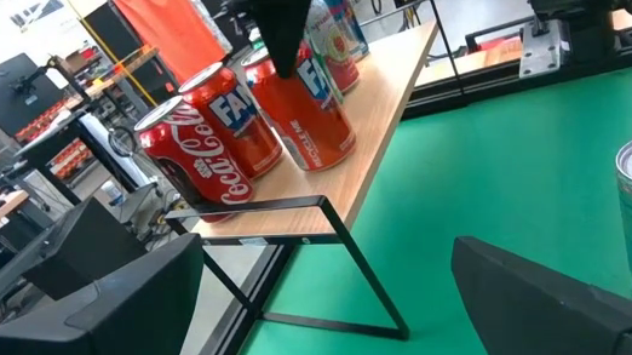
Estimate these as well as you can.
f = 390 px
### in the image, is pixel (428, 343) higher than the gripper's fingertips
No.

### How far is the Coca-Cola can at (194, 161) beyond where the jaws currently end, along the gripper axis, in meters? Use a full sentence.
In the pointing direction, the distance still to close between the jaws and the Coca-Cola can at (194, 161) is 0.247 m.

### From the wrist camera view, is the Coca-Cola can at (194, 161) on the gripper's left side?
yes

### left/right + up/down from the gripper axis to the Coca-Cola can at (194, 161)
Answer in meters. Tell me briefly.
Move the gripper 0.101 m left and 0.049 m down.

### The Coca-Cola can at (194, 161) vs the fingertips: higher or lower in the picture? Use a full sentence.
The Coca-Cola can at (194, 161) is higher in the picture.

